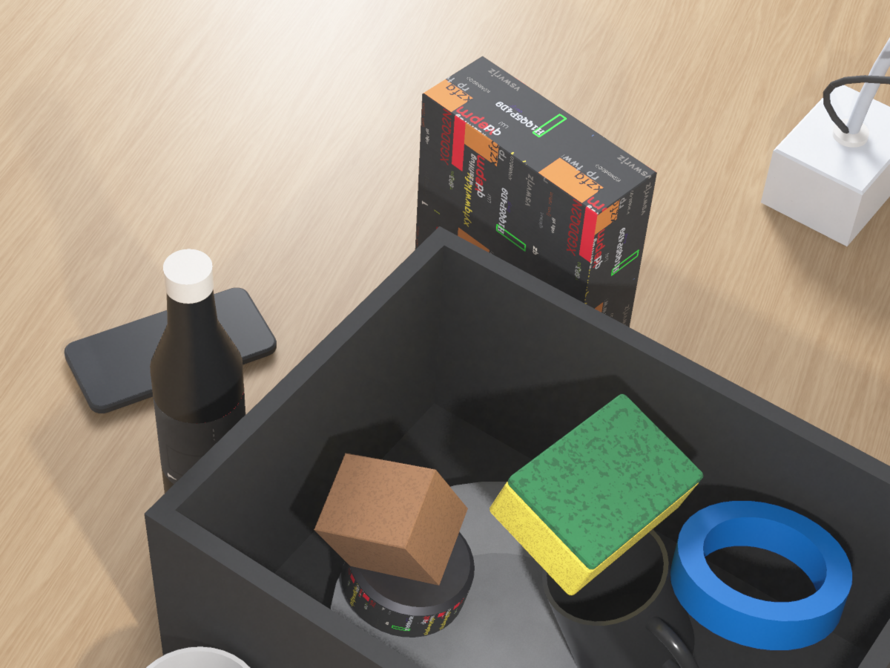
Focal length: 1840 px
The surface at <357, 525> is how far from the surface at <500, 510>? In mm, please. Use a full sentence.
Answer: Measured in 3D, the distance from the surface at <500, 510> to the surface at <357, 525> is 94 millimeters.
The surface at <813, 601> is how far from the box at <532, 187>? In mm, please. Use a full sentence.
Answer: Measured in 3D, the distance from the box at <532, 187> to the surface at <813, 601> is 347 millimeters.
The sponge at <595, 493> is how far from the surface at <213, 528>? In mm, please. Use a full sentence.
Answer: Measured in 3D, the distance from the surface at <213, 528> to the sponge at <595, 493> is 237 millimeters.
The surface at <216, 513> is how far from the surface at <674, 538>? In mm, please. Use a full sentence.
Answer: Measured in 3D, the distance from the surface at <674, 538> to the surface at <216, 513> is 339 millimeters.
How far is the surface at <213, 528> from me, looking through this camera? In mm, please. Use a full sentence.
Answer: The z-distance from the camera to the surface at <213, 528> is 1136 millimeters.
